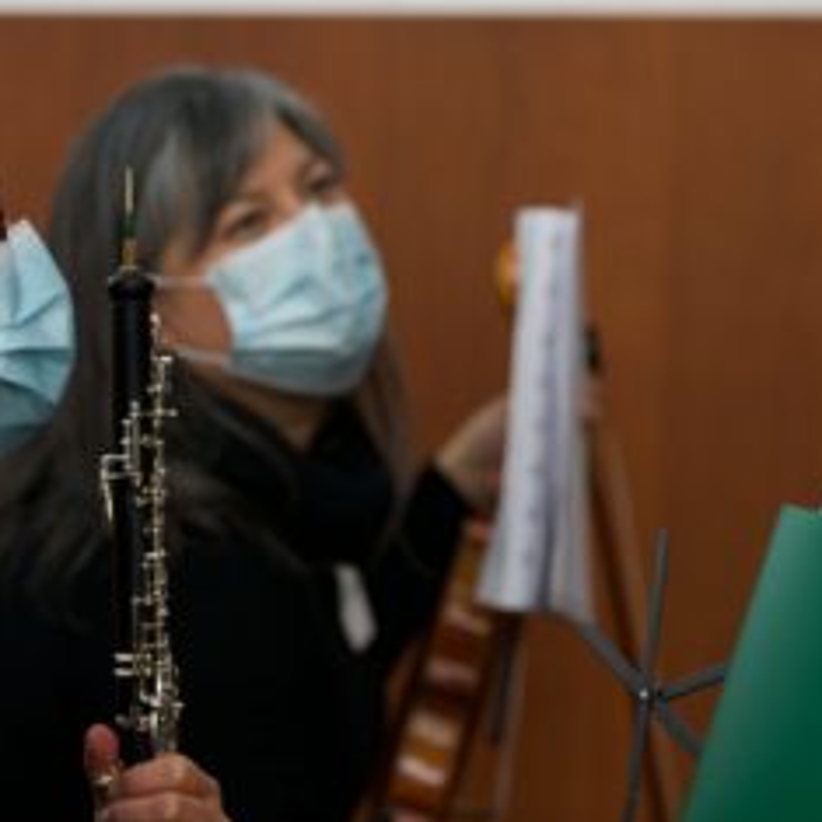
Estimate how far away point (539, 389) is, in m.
4.388
